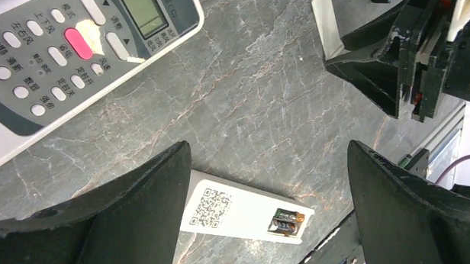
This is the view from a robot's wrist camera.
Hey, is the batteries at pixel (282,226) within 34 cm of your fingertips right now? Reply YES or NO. YES.
